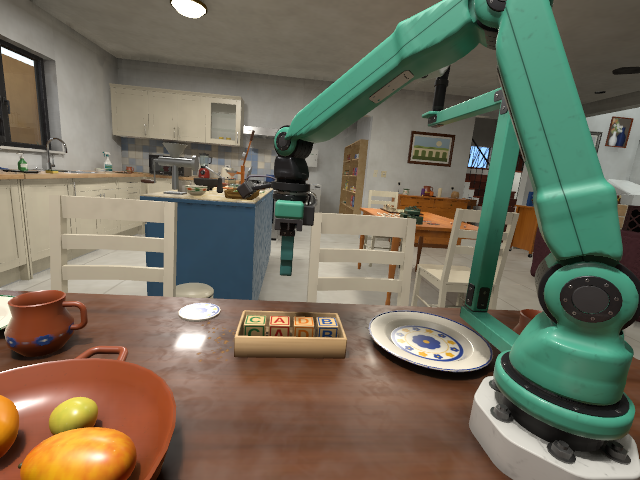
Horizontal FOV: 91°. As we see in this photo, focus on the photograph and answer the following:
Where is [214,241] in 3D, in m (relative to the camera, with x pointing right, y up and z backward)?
(-0.677, -0.010, -2.016)

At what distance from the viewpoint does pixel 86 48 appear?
13.606 ft

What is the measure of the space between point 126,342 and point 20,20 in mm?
4403

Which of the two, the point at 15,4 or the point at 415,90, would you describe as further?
the point at 415,90

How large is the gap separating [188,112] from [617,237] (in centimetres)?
540.8

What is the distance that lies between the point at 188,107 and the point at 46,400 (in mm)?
5184

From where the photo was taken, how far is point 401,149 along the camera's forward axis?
5.50 m

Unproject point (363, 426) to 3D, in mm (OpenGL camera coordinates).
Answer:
(58, -250, -421)

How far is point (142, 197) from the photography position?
1.91 meters

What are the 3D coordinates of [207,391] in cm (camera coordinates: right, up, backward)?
(-16.6, -22.3, -46.3)

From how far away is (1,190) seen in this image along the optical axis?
2.43m

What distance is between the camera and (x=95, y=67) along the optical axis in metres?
4.35

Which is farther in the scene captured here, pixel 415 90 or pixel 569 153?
pixel 415 90

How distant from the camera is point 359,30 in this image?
332.7cm

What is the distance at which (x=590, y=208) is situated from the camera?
0.32m

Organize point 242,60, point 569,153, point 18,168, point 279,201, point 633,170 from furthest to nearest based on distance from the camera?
point 633,170 → point 242,60 → point 18,168 → point 279,201 → point 569,153

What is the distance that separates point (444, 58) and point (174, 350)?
62.5 centimetres

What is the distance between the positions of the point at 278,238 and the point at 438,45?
16.352ft

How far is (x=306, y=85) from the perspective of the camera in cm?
515.9

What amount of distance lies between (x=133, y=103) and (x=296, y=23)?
293.2 cm

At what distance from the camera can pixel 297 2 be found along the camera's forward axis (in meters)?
2.88

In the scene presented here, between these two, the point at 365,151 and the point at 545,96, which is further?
the point at 365,151

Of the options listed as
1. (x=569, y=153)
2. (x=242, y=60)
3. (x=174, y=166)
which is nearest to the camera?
(x=569, y=153)
